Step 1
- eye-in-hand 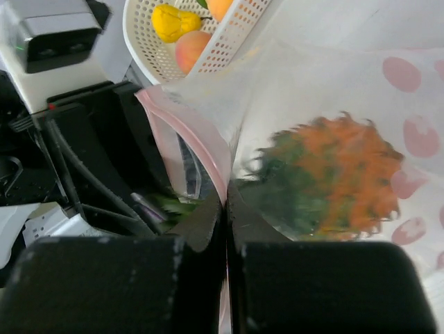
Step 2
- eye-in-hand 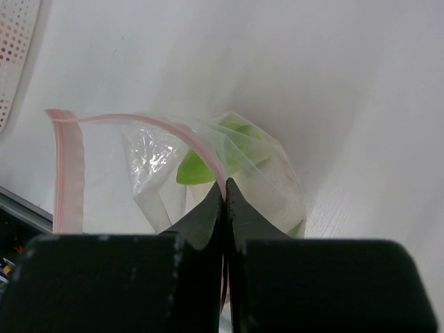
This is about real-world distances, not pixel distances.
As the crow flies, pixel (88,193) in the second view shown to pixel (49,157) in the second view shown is 9.8 centimetres.
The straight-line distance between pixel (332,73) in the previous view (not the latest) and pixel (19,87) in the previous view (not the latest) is 34.9 centimetres.
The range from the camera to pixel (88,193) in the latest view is 45.8 centimetres.
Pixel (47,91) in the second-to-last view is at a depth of 18.3 centimetres.
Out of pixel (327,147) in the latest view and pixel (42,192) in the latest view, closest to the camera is pixel (327,147) in the latest view.
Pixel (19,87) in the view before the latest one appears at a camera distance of 17.3 centimetres.
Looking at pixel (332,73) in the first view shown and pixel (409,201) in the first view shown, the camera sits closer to pixel (409,201) in the first view shown.
